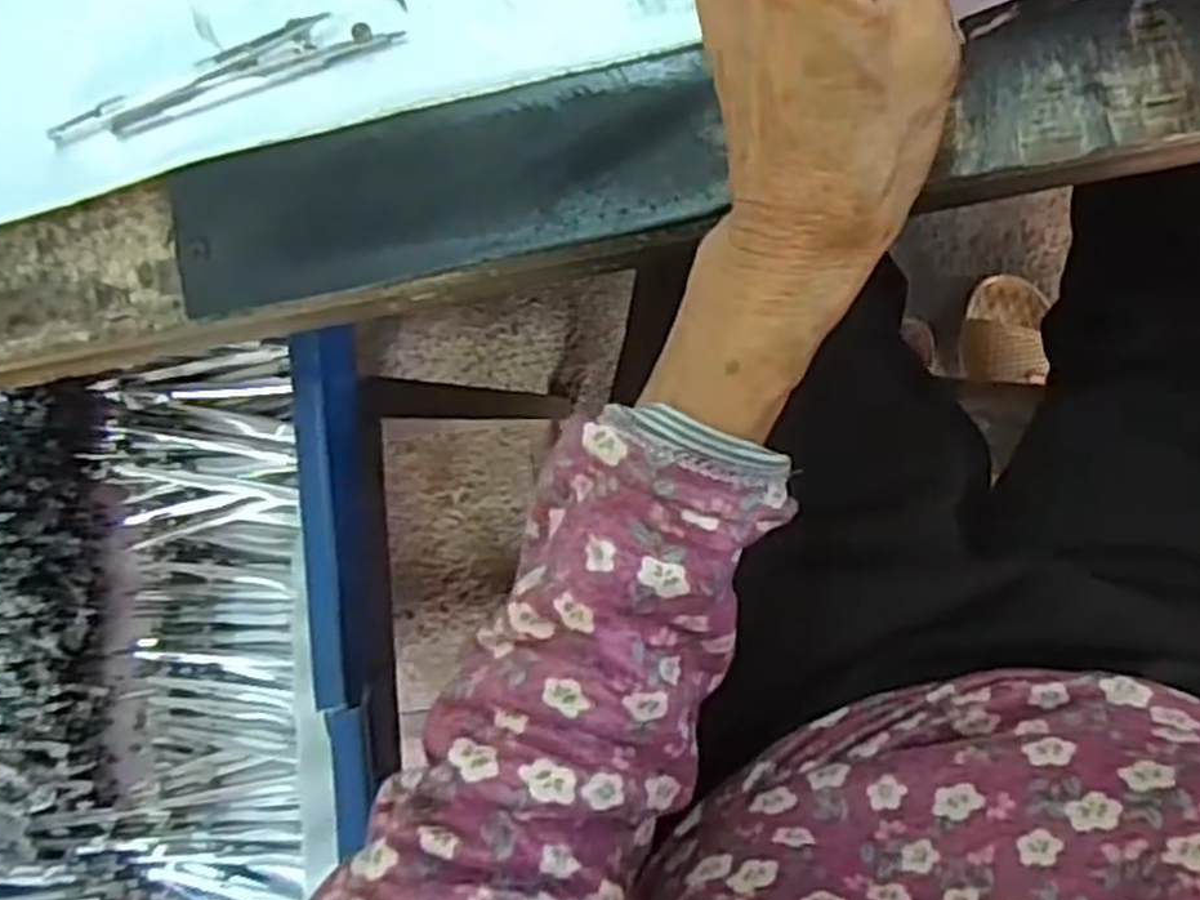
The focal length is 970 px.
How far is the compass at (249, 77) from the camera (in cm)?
33.8
